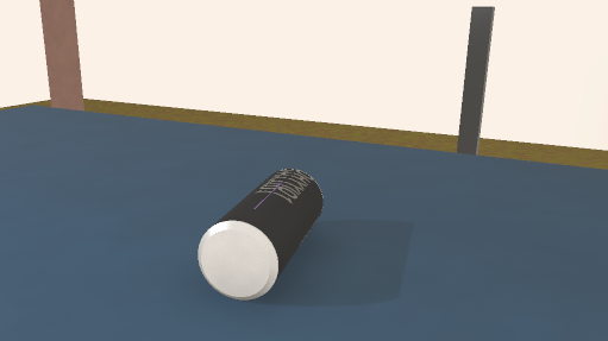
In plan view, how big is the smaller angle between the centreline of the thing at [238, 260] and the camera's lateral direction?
76°
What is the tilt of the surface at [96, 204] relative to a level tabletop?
0°
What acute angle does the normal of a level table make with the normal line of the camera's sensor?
74°
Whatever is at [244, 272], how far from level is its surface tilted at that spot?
90°
